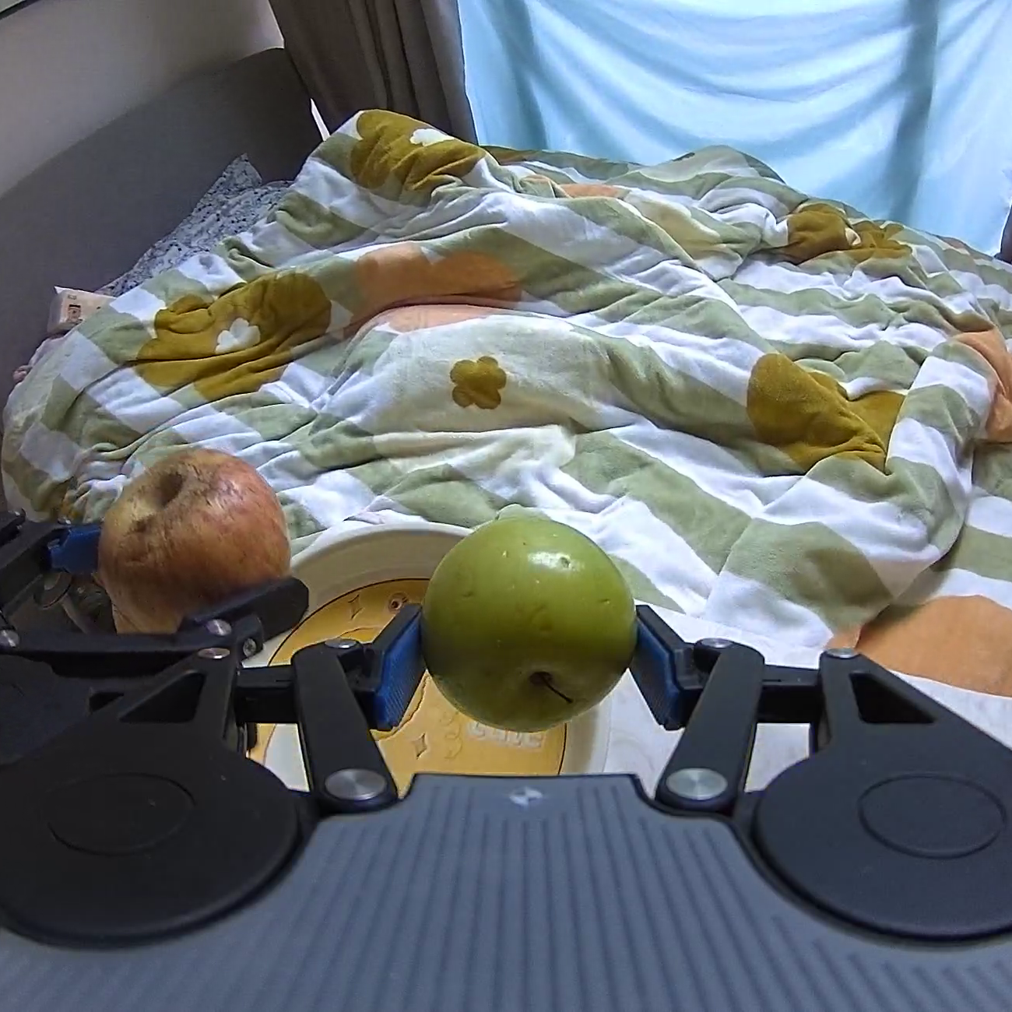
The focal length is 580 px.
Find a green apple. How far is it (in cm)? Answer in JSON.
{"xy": [526, 609], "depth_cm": 11.3}
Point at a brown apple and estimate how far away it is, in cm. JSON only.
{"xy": [194, 532], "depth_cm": 15.5}
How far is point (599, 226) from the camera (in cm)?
72.7
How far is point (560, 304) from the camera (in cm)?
73.3
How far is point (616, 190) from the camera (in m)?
0.84
